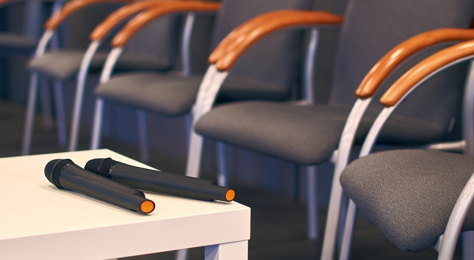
Prompt: From the camera's point of view, which is nearer: the black microphone at pixel 160,180 or the chair seat cushion at pixel 301,129? Tell me briefly.
Response: The black microphone, I think.

Prompt: Can you estimate how far the black microphone at pixel 160,180 is from the microphone mesh head at pixel 100,166? Tell me briefly.
Response: It's about 0.4 ft.

Prompt: The microphone mesh head at pixel 100,166 — depth? Tell me briefly.
Response: Depth: 5.3 ft.

